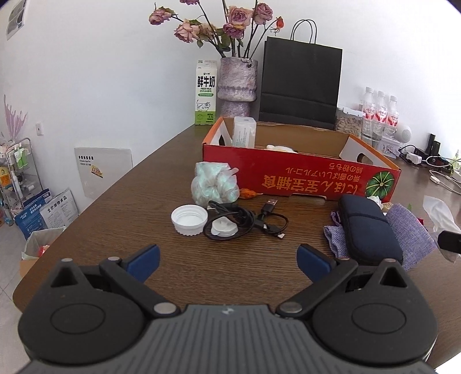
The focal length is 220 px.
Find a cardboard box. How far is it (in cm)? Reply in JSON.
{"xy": [332, 164], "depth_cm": 28.3}
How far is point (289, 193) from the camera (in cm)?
31.7
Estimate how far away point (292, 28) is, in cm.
58.8
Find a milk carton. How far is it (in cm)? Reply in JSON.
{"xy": [207, 69], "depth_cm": 64.2}
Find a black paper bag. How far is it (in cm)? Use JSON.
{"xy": [300, 86], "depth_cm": 60.7}
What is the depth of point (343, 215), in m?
0.245
